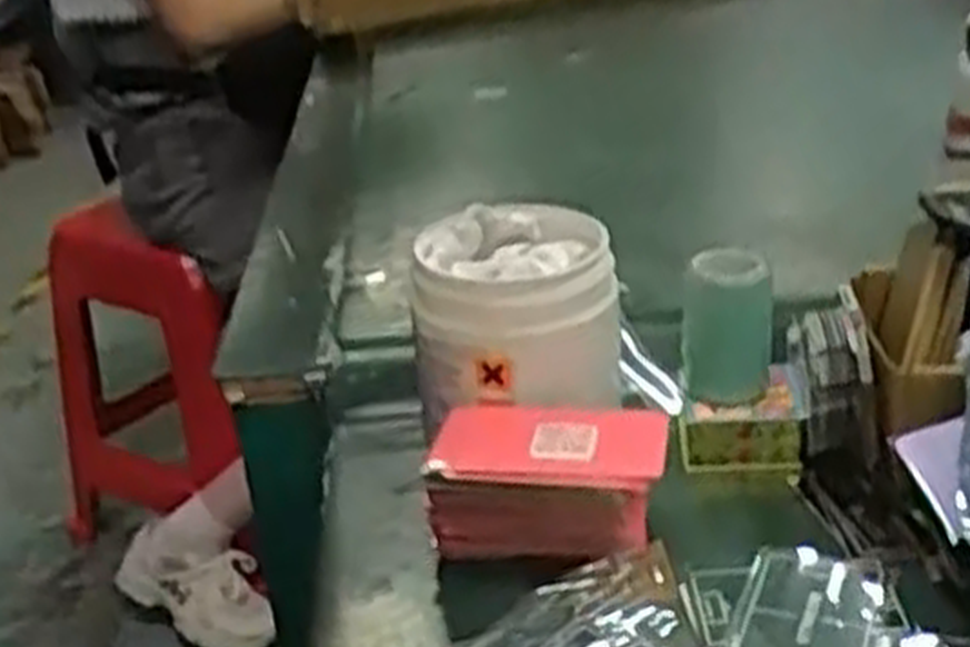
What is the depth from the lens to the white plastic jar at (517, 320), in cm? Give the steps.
Opposite edges: (599, 219), (427, 439)
Actual size across the line of sight ~ 13.1 cm
Size in pixels = sqrt((599 - 427)**2 + (439 - 219)**2) = 279 px
Focal length ~ 1370 px
Depth = focal length * actual size / size in pixels = 1370 * 13.1 / 279 = 64.3 cm
